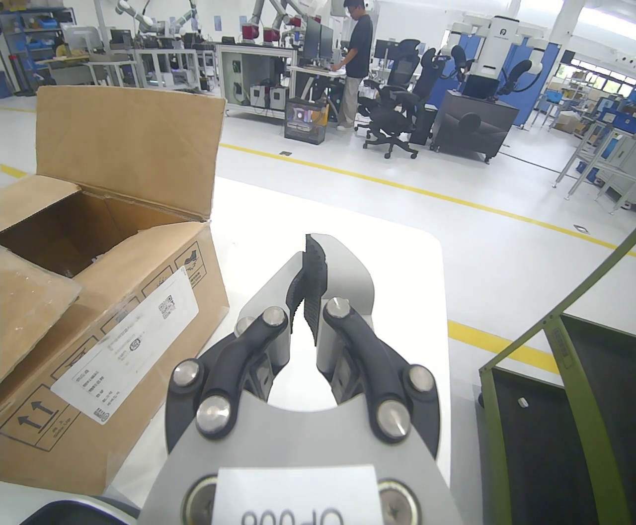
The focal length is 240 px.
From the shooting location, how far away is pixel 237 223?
538mm

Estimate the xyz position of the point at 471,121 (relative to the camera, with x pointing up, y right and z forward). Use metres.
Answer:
(1.787, 2.112, 2.868)

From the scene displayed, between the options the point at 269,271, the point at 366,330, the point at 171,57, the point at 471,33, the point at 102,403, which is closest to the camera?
the point at 366,330

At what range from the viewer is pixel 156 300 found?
8.71 inches

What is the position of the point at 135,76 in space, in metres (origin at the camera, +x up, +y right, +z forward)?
(3.437, -3.192, 4.164)

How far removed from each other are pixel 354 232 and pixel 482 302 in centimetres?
125.1

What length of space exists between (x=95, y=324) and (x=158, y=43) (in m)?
6.187

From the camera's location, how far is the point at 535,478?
0.609m

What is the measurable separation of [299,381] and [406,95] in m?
3.098

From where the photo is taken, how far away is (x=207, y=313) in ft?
1.032

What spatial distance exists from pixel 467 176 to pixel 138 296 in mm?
3368

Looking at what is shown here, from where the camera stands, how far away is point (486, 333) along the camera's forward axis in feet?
3.894

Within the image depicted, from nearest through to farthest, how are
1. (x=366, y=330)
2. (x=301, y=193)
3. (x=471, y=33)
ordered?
(x=366, y=330)
(x=301, y=193)
(x=471, y=33)

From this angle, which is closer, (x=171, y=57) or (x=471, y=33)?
(x=471, y=33)

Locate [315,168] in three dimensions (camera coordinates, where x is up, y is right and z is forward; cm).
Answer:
(93.9, 7.6, 245.0)

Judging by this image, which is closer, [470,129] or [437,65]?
[437,65]

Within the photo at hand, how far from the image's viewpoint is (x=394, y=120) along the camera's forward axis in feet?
9.311

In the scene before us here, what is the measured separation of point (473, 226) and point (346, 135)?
2225 millimetres

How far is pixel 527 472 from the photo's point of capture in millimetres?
623

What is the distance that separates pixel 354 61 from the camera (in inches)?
116.70

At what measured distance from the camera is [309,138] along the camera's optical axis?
302.1 cm

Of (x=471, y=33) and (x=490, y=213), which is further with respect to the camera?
(x=471, y=33)

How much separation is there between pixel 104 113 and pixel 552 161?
5.618 metres
